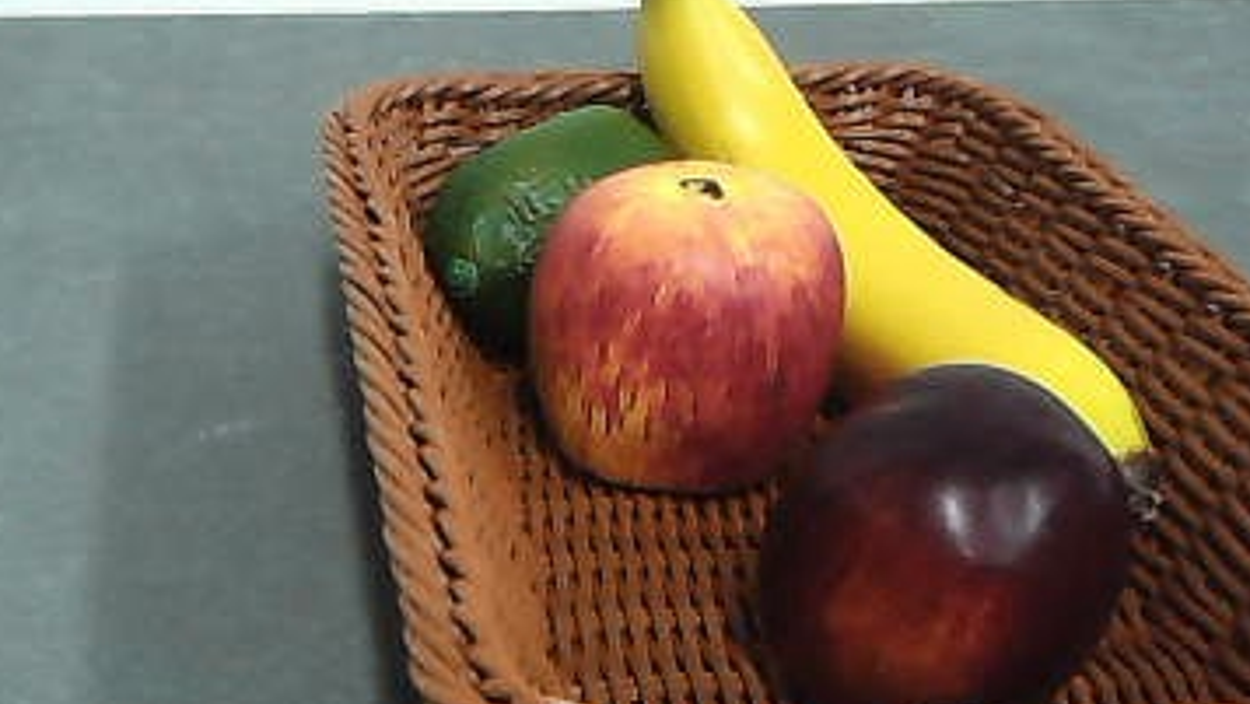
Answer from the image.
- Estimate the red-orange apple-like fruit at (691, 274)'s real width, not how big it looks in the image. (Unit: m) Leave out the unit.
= 0.066
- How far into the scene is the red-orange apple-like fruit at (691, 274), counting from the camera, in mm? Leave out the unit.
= 329
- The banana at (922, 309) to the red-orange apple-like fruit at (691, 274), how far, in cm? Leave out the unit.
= 6.6
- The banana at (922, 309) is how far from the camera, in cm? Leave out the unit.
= 36.1
